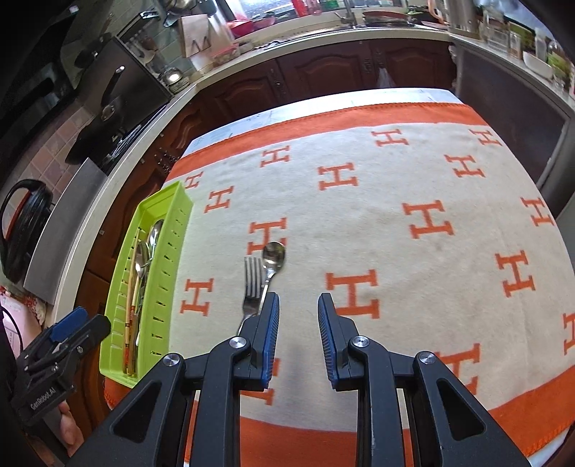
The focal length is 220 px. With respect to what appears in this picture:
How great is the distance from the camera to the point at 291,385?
16.1 cm

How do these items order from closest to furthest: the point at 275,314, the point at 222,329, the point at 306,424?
the point at 275,314 → the point at 306,424 → the point at 222,329

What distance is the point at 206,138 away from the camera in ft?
1.57

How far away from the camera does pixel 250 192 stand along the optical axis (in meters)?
0.30

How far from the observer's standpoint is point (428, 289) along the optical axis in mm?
165

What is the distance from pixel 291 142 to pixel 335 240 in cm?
20.6

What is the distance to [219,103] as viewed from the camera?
2.548 feet

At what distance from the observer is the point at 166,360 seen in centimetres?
6.5

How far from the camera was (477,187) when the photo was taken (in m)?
0.19

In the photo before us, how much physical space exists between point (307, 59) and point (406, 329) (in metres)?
0.91

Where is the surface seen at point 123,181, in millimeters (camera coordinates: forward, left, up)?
(405, 433, 162)

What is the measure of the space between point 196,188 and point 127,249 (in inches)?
6.49

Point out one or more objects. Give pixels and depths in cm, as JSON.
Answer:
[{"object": "blanket", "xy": [377, 230], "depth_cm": 20.9}, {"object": "fork", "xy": [252, 284], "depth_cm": 22.2}]

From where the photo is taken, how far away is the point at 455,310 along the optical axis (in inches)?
5.80

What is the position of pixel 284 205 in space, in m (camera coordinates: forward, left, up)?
(0.263, 0.015, 0.050)

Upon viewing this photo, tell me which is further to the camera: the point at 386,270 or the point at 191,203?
the point at 191,203
